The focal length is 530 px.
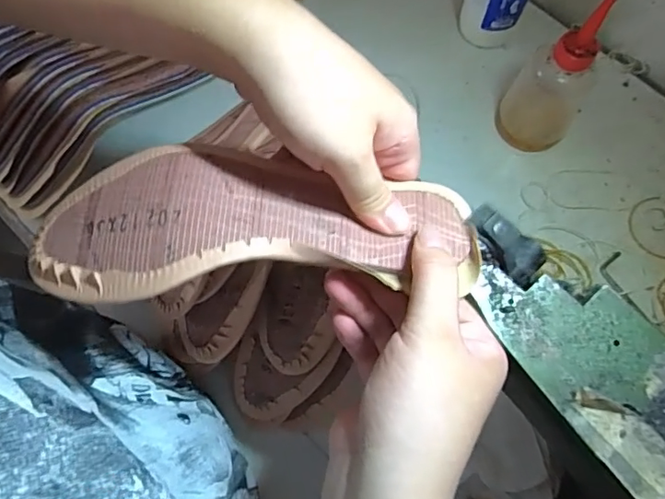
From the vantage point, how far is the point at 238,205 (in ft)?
0.85

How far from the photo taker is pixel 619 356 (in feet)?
0.85

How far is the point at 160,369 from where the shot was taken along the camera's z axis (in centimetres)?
38.6

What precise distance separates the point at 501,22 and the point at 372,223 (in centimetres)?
32.6

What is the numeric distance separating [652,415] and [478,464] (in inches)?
7.15

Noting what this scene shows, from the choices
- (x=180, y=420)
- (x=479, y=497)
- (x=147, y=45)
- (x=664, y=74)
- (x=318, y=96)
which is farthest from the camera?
(x=664, y=74)

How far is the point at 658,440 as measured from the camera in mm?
245

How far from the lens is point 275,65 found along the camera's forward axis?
21.6 centimetres

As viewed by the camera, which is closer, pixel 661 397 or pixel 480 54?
pixel 661 397

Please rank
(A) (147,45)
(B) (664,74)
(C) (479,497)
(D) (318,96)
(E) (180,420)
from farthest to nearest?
(B) (664,74) > (C) (479,497) > (E) (180,420) > (A) (147,45) > (D) (318,96)

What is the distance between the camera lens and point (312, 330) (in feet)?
1.29

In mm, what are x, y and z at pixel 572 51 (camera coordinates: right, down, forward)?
(178, -147, 391)

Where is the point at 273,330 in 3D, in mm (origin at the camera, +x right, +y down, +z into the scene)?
(-46, 62, 406)

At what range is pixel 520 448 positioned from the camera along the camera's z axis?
40.2cm

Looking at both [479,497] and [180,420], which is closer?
[180,420]

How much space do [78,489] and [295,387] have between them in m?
0.21

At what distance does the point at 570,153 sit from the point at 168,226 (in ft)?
1.27

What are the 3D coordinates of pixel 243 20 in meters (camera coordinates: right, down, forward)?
(-0.036, -0.092, 0.213)

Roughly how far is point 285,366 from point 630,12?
434 mm

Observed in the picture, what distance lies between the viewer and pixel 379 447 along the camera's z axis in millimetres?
210

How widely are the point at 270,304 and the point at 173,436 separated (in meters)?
0.12

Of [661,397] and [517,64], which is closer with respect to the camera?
[661,397]

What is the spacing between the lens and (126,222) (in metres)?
0.26
